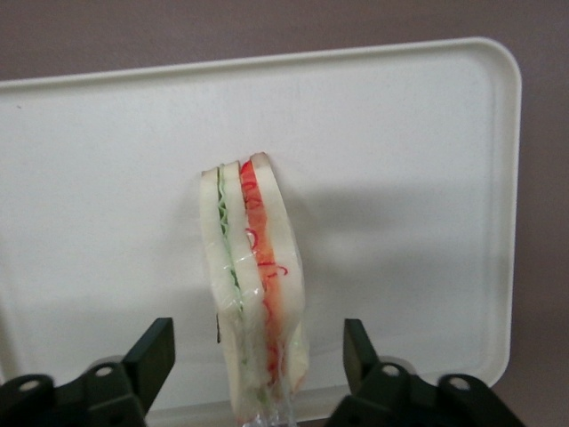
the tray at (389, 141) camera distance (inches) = 9.4
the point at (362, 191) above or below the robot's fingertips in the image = above
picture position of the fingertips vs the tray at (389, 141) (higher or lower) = lower
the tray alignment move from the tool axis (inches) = 3.3 to the right / 3.6 up
